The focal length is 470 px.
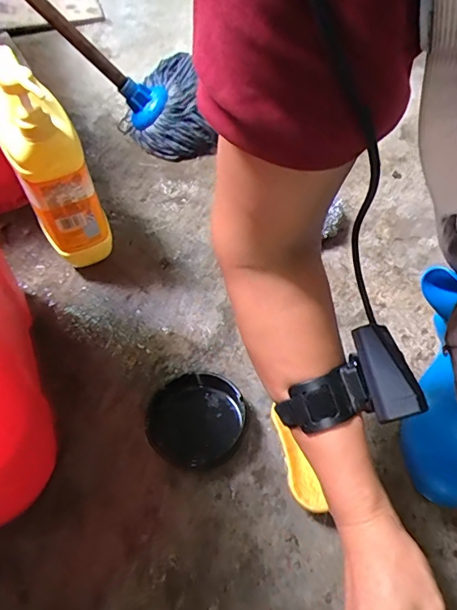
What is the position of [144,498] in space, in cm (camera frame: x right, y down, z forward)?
(-8.2, 19.1, 45.9)

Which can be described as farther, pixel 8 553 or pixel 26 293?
pixel 26 293

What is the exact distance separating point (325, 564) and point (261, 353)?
8.91 inches

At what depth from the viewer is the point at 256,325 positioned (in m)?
0.329

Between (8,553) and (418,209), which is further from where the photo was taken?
(418,209)

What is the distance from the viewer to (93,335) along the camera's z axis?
585mm

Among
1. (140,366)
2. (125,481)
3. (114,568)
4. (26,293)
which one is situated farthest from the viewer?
(26,293)

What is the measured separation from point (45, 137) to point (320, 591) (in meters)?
0.503

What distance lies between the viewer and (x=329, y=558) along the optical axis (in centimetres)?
41.5

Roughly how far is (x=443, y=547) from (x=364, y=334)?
0.245 metres

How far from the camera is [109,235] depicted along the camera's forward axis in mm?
610

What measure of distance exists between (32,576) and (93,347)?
24.3 cm

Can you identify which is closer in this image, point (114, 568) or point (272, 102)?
point (272, 102)

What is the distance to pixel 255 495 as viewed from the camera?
45.2 cm

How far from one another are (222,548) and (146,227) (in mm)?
442

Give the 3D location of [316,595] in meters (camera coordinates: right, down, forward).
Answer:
(0.079, 0.259, 0.400)

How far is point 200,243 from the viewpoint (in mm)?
666

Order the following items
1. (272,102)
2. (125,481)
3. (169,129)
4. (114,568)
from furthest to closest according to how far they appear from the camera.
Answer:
1. (169,129)
2. (125,481)
3. (114,568)
4. (272,102)

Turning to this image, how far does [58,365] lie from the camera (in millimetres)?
544

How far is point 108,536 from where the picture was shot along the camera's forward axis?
44.0cm

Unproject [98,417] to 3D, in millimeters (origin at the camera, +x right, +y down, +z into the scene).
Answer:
(-140, 123, 511)

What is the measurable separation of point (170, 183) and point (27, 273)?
25.7 centimetres

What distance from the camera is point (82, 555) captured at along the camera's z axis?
17.04 inches
